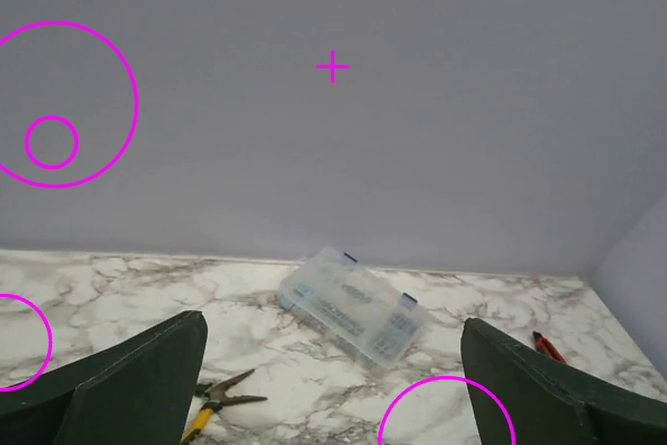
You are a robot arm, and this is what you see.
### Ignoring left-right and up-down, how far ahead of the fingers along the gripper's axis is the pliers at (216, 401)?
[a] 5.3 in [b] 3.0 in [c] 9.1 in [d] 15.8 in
a

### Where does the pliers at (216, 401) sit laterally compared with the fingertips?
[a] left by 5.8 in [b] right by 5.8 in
a

